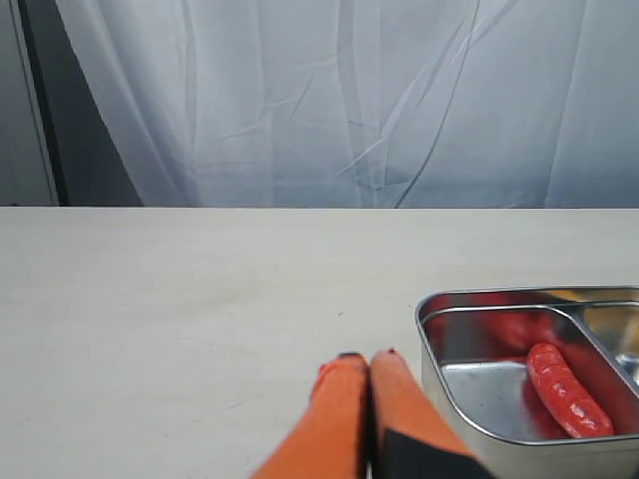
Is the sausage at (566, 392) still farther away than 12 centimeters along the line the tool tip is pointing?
Yes
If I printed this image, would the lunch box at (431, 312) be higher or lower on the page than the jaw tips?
The lunch box at (431, 312) is higher in the image.
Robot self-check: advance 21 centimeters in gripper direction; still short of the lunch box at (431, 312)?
Yes
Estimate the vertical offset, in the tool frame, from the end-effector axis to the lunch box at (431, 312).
It's 11.6 centimeters down.
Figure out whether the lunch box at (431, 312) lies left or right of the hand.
The lunch box at (431, 312)? right.
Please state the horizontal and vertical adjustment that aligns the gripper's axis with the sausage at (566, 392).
It's 13.4 centimeters to the right and 15.0 centimeters down in the gripper's frame.
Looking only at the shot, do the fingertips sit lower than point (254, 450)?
No.
